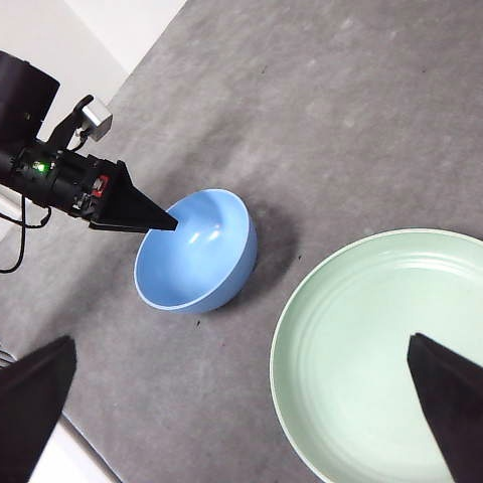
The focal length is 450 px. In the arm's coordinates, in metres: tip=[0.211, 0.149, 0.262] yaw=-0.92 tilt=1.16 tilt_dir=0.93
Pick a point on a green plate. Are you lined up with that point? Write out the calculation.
Green plate: pixel (346, 403)
Where the gripper would land if lowered vertically: below the picture
Error right in the picture ≈ -0.050 m
Error up in the picture ≈ 0.071 m
Picture right, in the arm's axes = (cos(yaw), sin(yaw)) = (cos(-0.92), sin(-0.92)) = (0.606, -0.796)
Picture up, in the arm's axes = (-sin(yaw), cos(yaw)) = (0.796, 0.606)
Move = error right × picture right + error up × picture up = -0.050 × (0.606, -0.796) + 0.071 × (0.796, 0.606) = (0.026, 0.083) m
New position = tip + move = (0.211, 0.149) + (0.026, 0.083) = (0.237, 0.232) m
Distance to move = √(0.026² + 0.083²) = 0.087 m
Lined up (within 0.02 m)? 0.087 ≥ 0.02, so no
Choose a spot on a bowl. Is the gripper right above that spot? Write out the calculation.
Bowl: pixel (191, 269)
Where the gripper would land if lowered vertically: below the picture
Error right in the picture ≈ -0.191 m
Error up in the picture ≈ 0.234 m
Picture right, in the arm's axes = (cos(yaw), sin(yaw)) = (cos(-0.92), sin(-0.92)) = (0.606, -0.796)
Picture up, in the arm's axes = (-sin(yaw), cos(yaw)) = (0.796, 0.606)
Move = error right × picture right + error up × picture up = -0.191 × (0.606, -0.796) + 0.234 × (0.796, 0.606) = (0.071, 0.294) m
New position = tip + move = (0.211, 0.149) + (0.071, 0.294) = (0.282, 0.443) m
Distance to move = √(0.071² + 0.294²) = 0.302 m
Lined up (within 0.02 m)? 0.302 ≥ 0.02, so no
